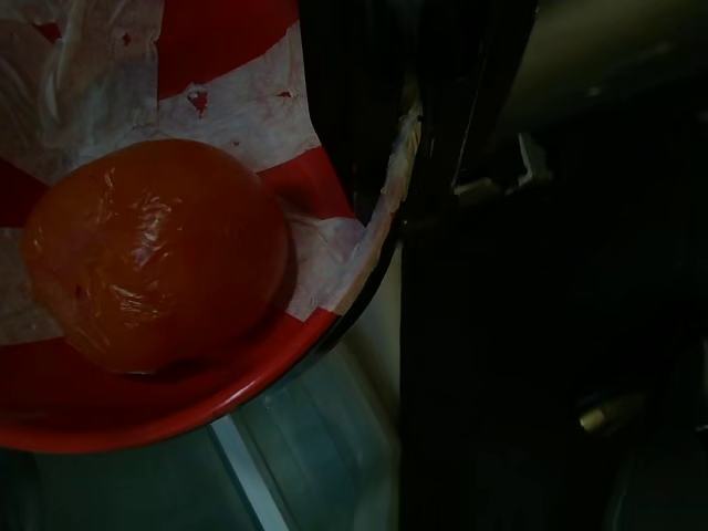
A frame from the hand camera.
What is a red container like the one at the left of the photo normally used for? It is normally used for holding things such as food.
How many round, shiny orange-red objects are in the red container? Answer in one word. One
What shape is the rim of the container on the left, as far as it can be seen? Curved, like part of a circle
What's the camera's distance to the wrapped tomato at 154,253? 0.089 m
Give the depth of the surface at 318,260 relative to the camera. 0.118 m
